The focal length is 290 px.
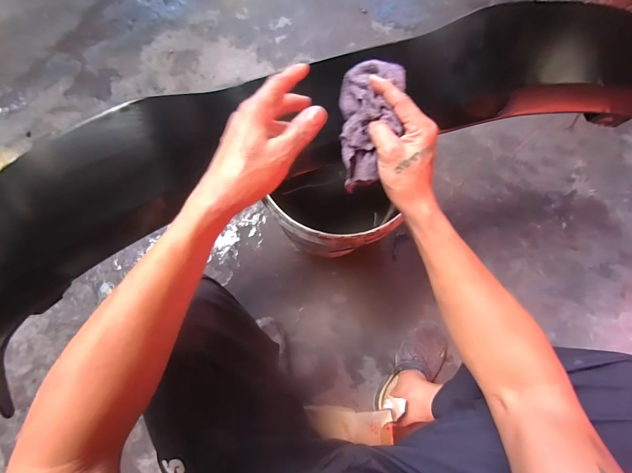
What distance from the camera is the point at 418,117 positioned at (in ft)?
1.074

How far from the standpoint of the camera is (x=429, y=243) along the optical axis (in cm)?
34.5

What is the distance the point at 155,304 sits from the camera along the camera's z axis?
0.248 meters

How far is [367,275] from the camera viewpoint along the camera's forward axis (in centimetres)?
81.2

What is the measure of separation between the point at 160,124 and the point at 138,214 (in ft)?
0.470

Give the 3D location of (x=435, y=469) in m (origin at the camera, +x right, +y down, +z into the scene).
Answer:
(0.164, 0.320, 0.404)

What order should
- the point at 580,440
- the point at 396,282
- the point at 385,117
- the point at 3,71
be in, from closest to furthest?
the point at 580,440, the point at 385,117, the point at 396,282, the point at 3,71

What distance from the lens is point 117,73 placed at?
3.088ft

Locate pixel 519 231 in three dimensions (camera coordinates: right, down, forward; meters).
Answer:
(0.591, -0.015, 0.853)

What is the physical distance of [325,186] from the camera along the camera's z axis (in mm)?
686

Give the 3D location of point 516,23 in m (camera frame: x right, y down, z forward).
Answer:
(0.308, -0.329, 0.453)

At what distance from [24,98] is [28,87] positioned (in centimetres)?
3.6

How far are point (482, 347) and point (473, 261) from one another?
0.095m

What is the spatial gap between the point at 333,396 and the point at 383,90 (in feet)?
2.319

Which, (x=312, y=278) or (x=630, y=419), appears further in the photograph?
(x=312, y=278)

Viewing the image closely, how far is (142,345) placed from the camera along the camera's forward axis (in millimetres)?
246

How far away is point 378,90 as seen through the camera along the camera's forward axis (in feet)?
1.121

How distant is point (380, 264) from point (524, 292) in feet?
1.337

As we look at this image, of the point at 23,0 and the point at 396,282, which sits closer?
the point at 396,282

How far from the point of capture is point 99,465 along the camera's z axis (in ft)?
0.769

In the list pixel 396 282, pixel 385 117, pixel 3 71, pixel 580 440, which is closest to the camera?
pixel 580 440

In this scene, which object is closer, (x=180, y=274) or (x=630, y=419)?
(x=180, y=274)

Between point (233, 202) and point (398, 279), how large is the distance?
2.075 ft
